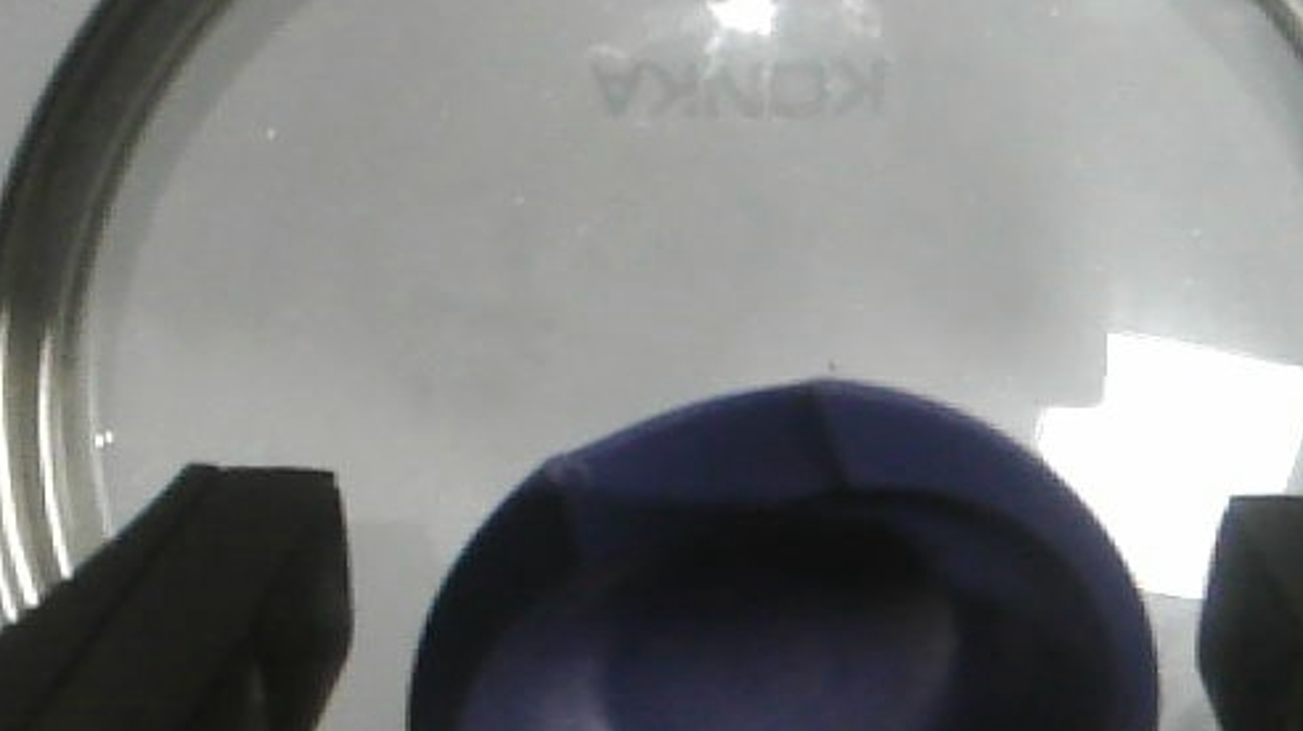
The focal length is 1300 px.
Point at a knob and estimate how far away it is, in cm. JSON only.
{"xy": [795, 692], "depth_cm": 11.5}
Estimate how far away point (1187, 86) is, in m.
0.154
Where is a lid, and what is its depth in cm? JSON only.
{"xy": [729, 120], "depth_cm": 15.3}
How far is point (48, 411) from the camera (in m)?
0.154
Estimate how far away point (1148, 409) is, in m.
0.165
